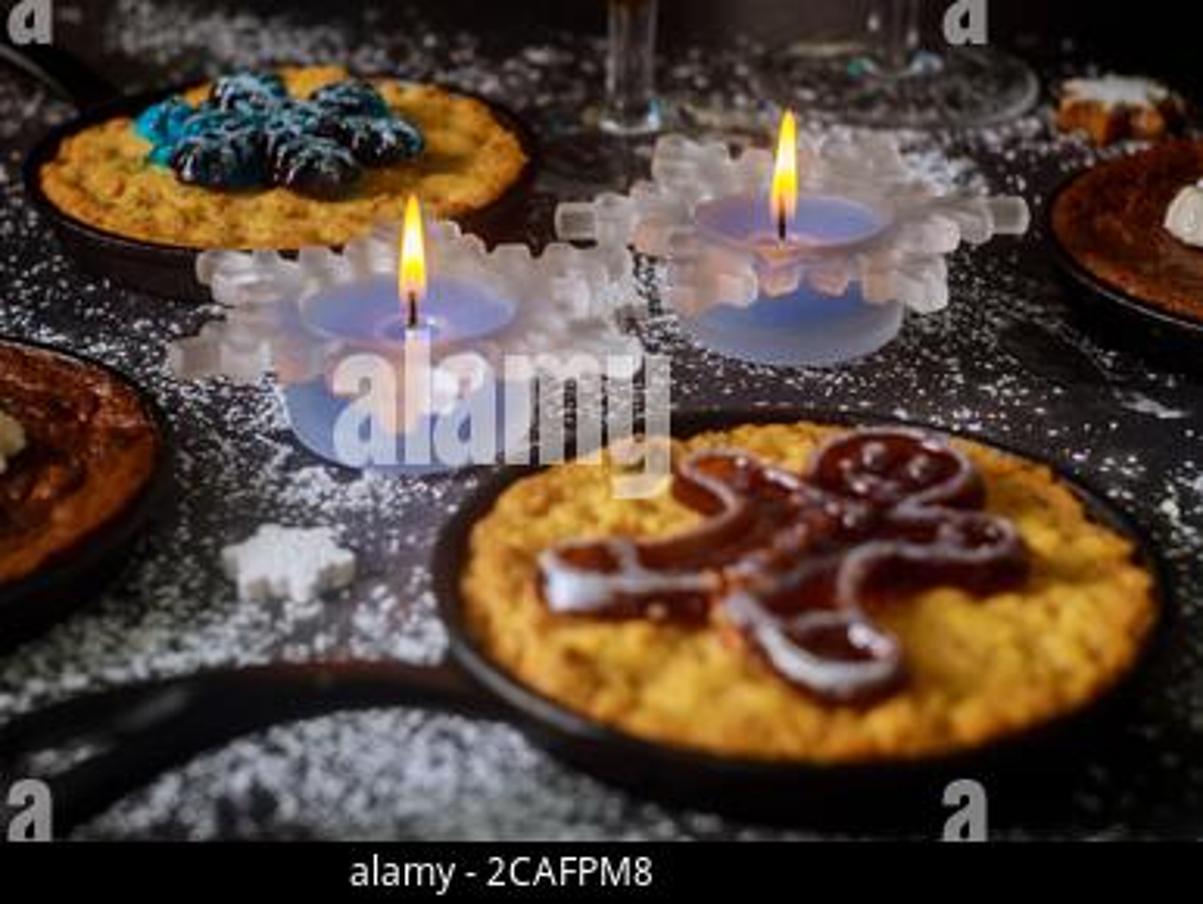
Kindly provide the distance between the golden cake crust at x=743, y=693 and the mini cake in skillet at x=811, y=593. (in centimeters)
3.5 cm.
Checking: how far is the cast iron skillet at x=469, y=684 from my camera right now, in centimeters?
60.7 cm.
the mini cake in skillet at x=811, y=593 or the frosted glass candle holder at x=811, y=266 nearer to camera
The mini cake in skillet.
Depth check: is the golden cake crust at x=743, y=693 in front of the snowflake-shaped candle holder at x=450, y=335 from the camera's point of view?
Yep.
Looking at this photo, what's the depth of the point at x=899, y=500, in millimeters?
635 mm.
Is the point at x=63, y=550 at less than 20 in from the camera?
Nope.
